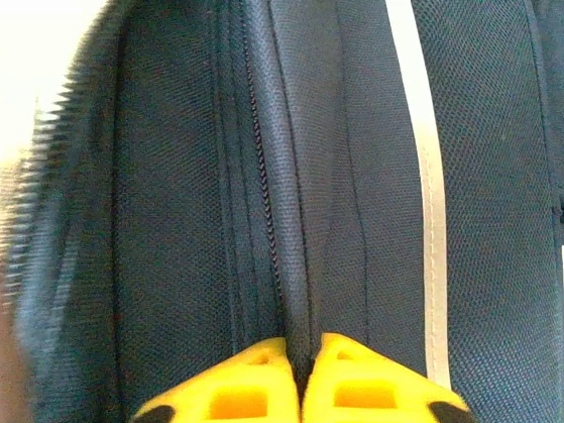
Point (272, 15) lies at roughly 9 cm from the camera.
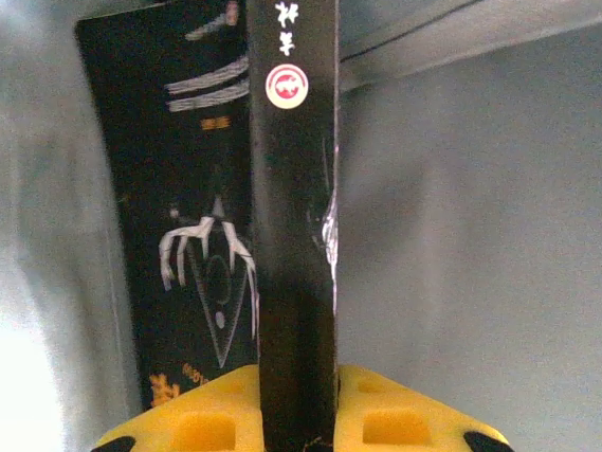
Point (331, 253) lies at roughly 6 cm from the camera.
